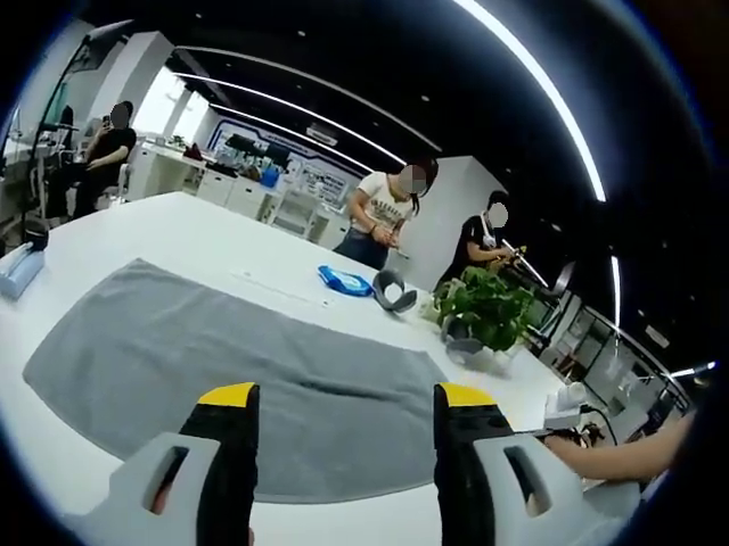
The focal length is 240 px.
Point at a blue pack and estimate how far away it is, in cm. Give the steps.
Position in the image: (347, 283)
Edge pixels: (319, 275), (372, 290)
Size in the image = √((372 − 319)² + (290 − 275)²) = 55 px
True size ≈ 17.9 cm
Depth = focal length × true size / size in the image = 240 × 17.9 / 55 = 78.1 cm
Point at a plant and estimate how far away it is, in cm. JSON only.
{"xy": [492, 306], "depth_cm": 67.5}
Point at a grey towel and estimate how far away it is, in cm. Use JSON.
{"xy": [362, 448], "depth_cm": 23.8}
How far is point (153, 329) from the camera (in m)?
0.229
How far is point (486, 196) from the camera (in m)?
3.307
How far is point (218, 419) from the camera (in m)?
0.068
